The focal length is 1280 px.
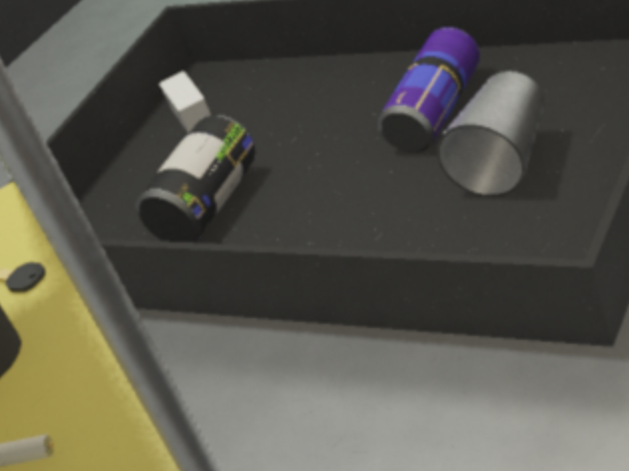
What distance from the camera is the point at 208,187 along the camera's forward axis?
1155 mm

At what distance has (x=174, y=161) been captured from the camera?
3.824 feet

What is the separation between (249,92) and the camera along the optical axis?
136.2 centimetres

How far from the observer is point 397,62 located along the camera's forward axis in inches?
51.55

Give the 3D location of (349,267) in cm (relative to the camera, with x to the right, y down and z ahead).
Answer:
(2.6, 2.4, 96.8)

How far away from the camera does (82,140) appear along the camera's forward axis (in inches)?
51.36

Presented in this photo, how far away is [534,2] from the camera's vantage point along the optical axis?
3.998ft

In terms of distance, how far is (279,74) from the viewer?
1371 mm

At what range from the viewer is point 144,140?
53.39 inches

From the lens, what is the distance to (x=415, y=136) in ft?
3.776
